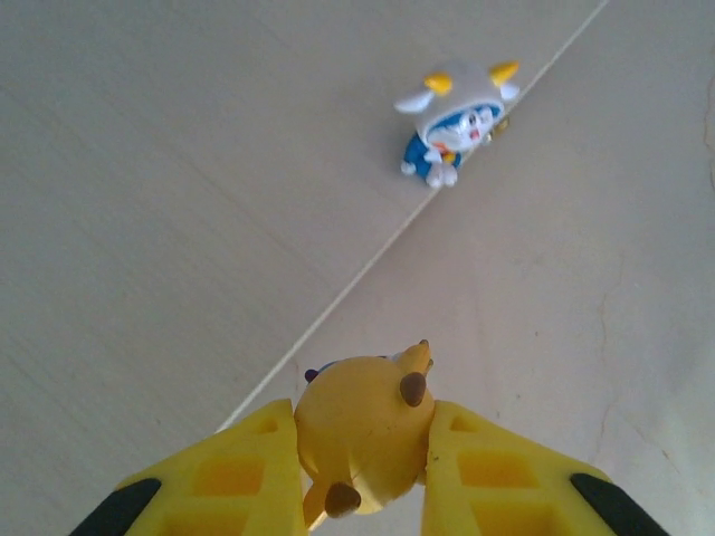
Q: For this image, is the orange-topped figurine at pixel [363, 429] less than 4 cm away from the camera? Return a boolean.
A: false
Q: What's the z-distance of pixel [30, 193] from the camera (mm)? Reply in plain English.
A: Looking through the camera, pixel [30, 193] is about 148 mm away.
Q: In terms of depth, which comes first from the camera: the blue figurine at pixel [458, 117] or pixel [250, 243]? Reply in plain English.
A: Looking at the blue figurine at pixel [458, 117] and pixel [250, 243], what sits nearer the lens is the blue figurine at pixel [458, 117].
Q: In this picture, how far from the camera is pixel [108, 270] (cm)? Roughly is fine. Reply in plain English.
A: Pixel [108, 270] sits 15 cm from the camera.
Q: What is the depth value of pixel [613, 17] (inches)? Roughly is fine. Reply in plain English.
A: In this image, the depth of pixel [613, 17] is roughly 12 in.
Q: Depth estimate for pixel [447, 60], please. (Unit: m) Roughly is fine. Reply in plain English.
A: The camera sees pixel [447, 60] at a depth of 0.19 m.
